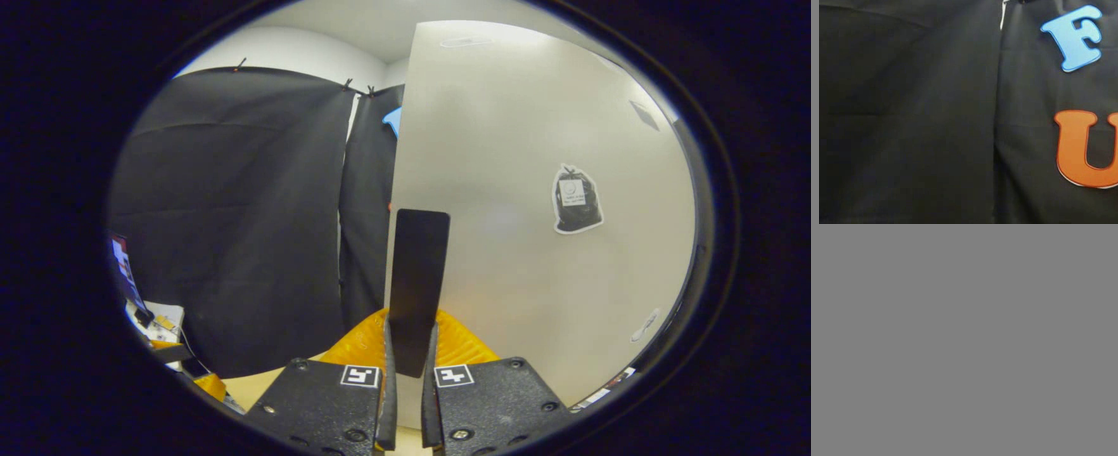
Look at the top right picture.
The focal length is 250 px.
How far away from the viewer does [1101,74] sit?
789mm

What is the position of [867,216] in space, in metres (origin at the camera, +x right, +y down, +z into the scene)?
(-0.282, 0.272, 0.549)

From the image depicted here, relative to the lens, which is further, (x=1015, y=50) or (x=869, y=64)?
(x=1015, y=50)

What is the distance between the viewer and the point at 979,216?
792 millimetres

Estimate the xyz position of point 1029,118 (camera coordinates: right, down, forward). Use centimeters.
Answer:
(22.5, 2.4, 89.1)

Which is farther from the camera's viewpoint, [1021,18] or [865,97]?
[1021,18]

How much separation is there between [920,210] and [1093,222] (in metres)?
0.573

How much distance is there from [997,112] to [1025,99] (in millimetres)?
120

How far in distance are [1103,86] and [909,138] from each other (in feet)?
2.190

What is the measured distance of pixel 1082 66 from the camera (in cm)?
83.8

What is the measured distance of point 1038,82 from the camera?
91.5 centimetres

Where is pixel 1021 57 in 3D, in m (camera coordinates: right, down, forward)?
(0.199, -0.258, 0.972)

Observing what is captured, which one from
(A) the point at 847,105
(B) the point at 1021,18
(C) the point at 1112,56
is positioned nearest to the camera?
(A) the point at 847,105

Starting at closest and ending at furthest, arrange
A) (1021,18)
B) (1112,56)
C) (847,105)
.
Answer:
(847,105), (1112,56), (1021,18)

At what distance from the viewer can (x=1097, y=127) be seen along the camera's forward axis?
745 mm

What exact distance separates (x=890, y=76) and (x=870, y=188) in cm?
32.8

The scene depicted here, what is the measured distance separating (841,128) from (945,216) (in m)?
0.439

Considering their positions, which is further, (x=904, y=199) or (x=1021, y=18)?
(x=1021, y=18)

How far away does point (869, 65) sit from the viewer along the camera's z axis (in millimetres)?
610

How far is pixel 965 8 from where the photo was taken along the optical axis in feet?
2.779

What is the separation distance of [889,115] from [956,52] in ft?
1.085

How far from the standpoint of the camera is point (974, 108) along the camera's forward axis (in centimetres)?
84.6

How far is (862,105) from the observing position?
593 mm
